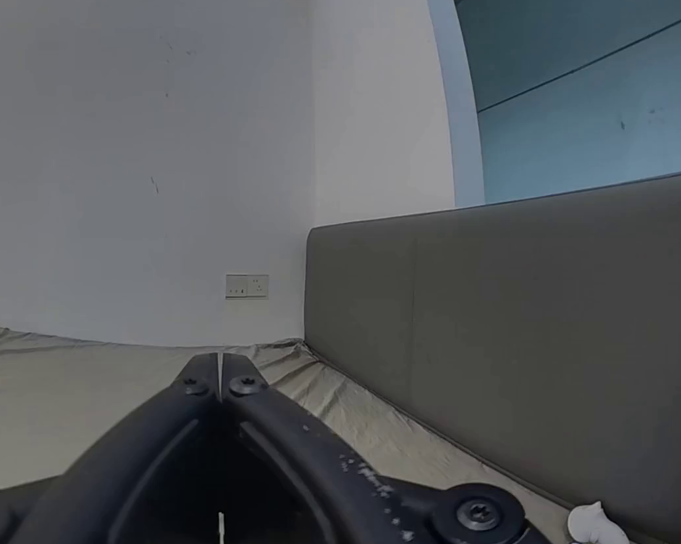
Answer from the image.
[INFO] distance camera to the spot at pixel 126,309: 1287 mm
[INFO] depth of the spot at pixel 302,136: 1574 mm
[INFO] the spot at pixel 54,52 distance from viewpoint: 1029 mm
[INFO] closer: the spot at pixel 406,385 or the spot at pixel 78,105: the spot at pixel 406,385
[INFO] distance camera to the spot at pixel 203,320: 1430 mm
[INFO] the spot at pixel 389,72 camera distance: 1065 mm
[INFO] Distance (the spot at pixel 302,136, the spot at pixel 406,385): 1143 mm
